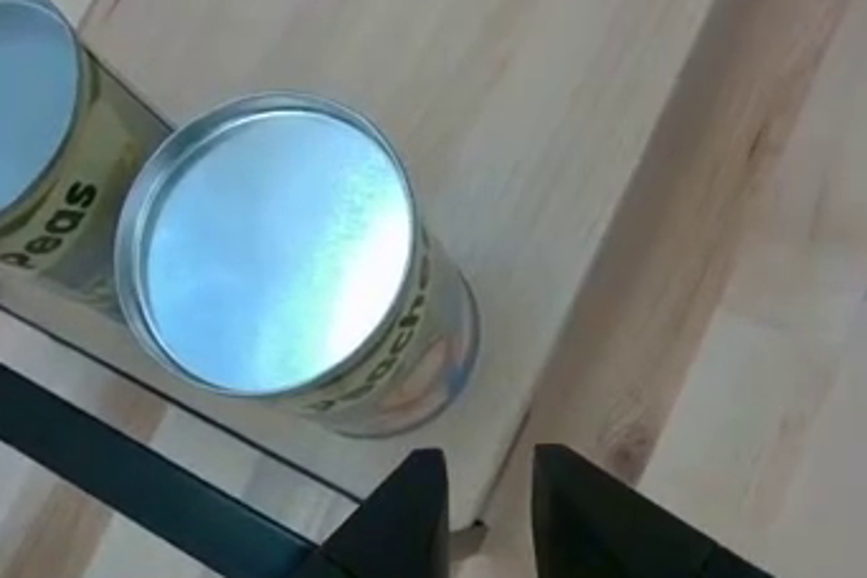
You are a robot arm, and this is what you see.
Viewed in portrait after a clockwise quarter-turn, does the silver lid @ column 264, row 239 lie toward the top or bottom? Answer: top
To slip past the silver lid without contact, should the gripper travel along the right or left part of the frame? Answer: right
